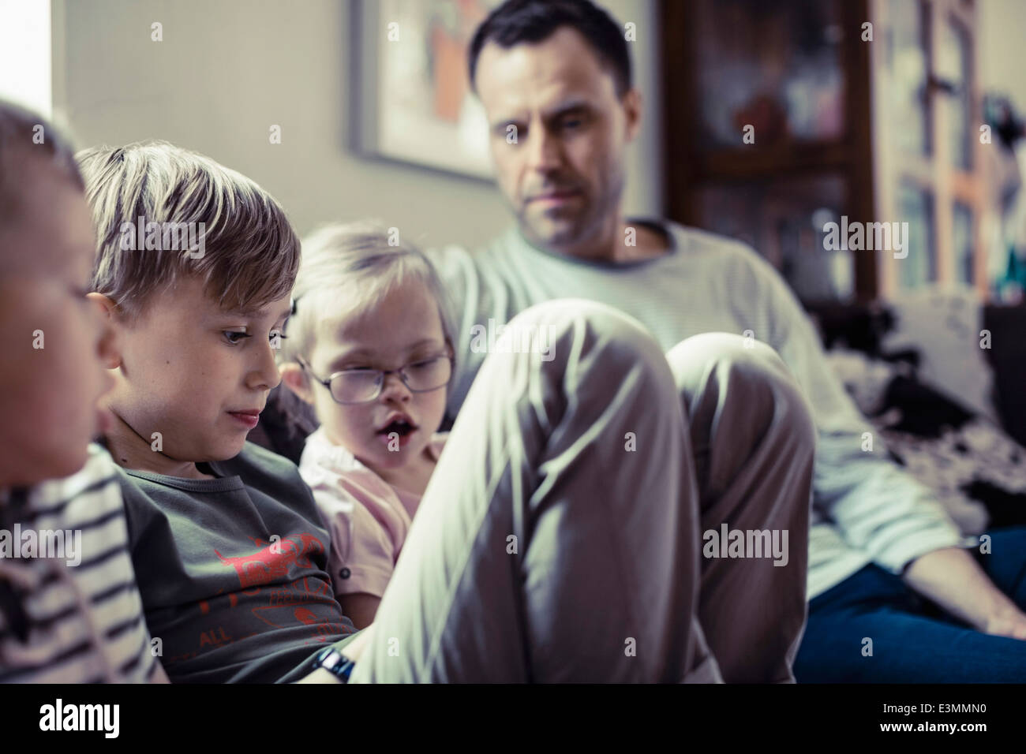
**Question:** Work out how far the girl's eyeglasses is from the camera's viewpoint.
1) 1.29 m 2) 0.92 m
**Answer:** 1

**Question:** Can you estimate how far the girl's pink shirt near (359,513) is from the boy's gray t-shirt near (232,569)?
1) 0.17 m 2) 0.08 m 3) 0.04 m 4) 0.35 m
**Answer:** 1

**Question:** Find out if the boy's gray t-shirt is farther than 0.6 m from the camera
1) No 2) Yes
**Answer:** 2

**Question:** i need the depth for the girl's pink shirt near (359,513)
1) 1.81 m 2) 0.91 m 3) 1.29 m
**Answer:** 3

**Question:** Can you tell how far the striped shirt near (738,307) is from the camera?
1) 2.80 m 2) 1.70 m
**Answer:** 2

